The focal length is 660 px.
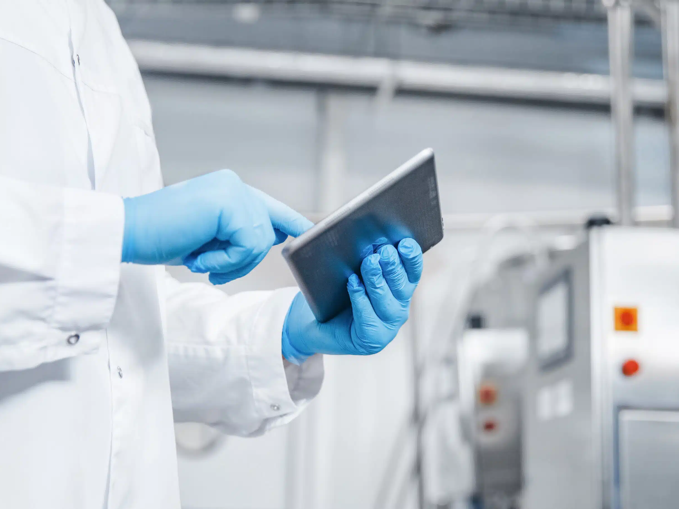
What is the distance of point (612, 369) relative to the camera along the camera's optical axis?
141 cm

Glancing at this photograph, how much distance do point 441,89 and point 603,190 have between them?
3.02ft

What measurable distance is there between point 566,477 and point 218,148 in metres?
1.85

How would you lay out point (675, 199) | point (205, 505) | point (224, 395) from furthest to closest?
point (205, 505)
point (675, 199)
point (224, 395)

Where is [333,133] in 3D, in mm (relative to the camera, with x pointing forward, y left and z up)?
(2723, 26, 499)

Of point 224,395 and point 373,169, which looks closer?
point 224,395

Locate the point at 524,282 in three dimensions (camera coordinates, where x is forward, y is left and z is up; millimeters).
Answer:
(1965, -554, -85)

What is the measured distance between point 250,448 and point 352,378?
493 millimetres

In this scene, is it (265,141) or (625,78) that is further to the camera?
(265,141)

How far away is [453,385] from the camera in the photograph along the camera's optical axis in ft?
8.02

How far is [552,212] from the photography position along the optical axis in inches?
109

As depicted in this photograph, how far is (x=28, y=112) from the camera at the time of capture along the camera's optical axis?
0.64 m

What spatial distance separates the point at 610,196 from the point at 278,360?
2.40 m

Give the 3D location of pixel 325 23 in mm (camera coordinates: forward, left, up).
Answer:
(2741, 57, 961)

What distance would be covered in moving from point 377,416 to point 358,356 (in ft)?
1.04

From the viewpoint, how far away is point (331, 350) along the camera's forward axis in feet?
2.72

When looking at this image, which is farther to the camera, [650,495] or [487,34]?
[487,34]

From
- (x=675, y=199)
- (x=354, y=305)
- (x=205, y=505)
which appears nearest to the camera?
(x=354, y=305)

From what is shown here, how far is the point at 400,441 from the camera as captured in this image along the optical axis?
2687mm

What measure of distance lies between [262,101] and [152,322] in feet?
6.92

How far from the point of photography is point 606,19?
8.49ft

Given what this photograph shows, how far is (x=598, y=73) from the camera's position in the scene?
290 cm

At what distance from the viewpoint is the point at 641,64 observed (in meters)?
2.94
